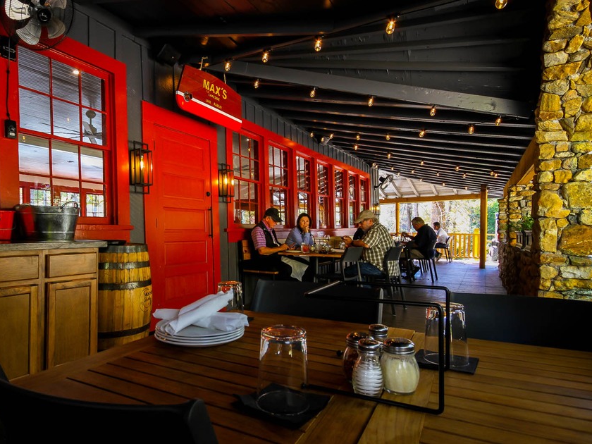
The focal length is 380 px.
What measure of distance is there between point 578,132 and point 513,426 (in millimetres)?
3772

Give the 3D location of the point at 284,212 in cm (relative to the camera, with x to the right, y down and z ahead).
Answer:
(-25, -18, 723)

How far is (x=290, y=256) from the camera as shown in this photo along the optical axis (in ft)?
17.4

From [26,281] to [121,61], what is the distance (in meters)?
2.57

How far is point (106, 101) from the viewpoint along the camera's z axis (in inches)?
142

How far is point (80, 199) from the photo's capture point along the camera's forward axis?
3.32m

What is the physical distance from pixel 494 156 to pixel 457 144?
1.39 meters

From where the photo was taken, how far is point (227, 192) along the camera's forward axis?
212 inches

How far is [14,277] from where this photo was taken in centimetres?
213

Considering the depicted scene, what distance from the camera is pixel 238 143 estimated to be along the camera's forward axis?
5.90 meters

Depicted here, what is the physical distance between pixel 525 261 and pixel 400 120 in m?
3.12

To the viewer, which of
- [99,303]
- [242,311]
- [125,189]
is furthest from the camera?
[125,189]

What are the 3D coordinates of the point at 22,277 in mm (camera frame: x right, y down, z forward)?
(-1701, 345, 2176)

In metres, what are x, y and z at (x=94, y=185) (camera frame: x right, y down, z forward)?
(-1.95, -0.35, 3.47)

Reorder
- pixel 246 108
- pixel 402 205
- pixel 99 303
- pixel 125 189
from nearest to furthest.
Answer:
pixel 99 303 → pixel 125 189 → pixel 246 108 → pixel 402 205

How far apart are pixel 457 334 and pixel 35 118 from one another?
3.53 meters

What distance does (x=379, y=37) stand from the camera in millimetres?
4492

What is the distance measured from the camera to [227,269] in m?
5.34

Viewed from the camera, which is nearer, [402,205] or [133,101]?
[133,101]

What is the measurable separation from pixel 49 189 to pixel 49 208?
837mm

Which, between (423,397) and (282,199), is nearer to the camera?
(423,397)

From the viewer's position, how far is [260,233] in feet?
18.0

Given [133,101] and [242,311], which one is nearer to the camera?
[242,311]
